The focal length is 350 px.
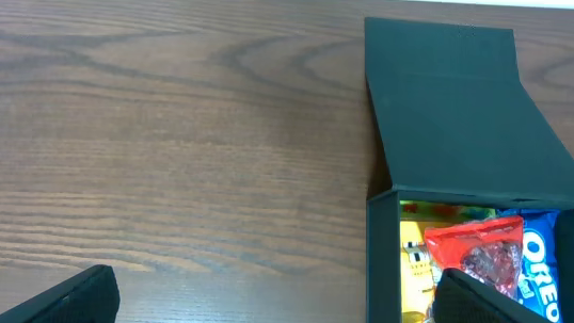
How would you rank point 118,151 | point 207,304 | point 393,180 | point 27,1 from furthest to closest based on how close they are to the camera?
point 27,1 → point 118,151 → point 207,304 → point 393,180

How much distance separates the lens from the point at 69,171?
378mm

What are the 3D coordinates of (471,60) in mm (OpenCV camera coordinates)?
(237, -131, 454)

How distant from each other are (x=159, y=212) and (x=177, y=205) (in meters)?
0.02

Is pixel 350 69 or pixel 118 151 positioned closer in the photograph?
pixel 118 151

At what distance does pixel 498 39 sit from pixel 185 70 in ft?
1.35

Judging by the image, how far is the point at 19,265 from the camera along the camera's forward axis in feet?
1.15

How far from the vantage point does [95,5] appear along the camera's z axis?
17.00 inches

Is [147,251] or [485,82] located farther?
[485,82]

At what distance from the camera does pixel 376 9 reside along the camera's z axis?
46.3 cm

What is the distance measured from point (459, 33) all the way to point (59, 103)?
20.09 inches

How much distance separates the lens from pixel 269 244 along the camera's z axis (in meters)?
0.38

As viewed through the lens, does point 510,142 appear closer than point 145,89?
Yes

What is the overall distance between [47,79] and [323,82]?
1.096ft

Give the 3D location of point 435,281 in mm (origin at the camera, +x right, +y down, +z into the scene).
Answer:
(138, 112, 326)

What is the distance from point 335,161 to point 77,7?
0.38 metres

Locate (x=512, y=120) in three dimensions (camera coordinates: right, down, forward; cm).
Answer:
(25.5, -4.6, 39.9)

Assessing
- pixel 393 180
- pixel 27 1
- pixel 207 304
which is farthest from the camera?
pixel 27 1

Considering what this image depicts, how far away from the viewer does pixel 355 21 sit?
0.46m

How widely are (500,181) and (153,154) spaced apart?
36.2 cm

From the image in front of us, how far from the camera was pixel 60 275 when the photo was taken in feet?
1.15

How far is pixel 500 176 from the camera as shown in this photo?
340 millimetres

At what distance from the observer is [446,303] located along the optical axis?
9.1 cm
